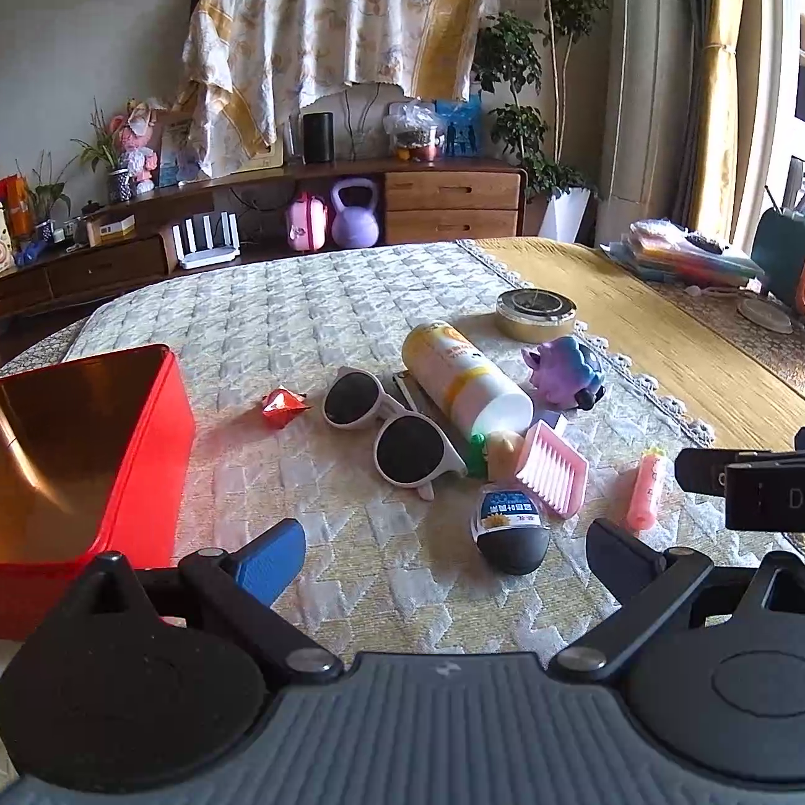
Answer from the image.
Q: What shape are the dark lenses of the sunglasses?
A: Round
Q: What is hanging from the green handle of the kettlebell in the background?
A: The kettlebell's handle is purple, not green, and nothing is plainly hanging from it.
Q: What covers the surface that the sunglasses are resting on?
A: A pale patterned, quilted-looking cloth
Q: What's the grasp width for the dark-capped tube at pixel (x=509, y=532), in centimetres? No need to be exact. Leave out the unit.
A: 4
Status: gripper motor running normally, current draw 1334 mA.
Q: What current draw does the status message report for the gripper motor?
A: The gripper motor's reported current draw is 1334 mA.
